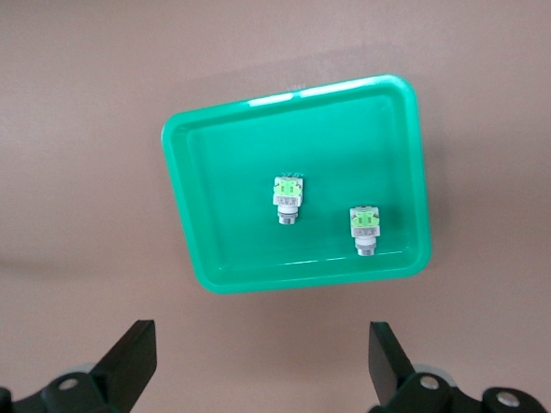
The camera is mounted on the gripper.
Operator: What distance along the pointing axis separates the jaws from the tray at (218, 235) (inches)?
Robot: 15.0 in
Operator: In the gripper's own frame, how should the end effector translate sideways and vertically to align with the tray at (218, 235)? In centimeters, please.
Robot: Left by 9.3 cm, down by 3.6 cm
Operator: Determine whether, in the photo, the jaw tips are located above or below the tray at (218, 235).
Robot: Below
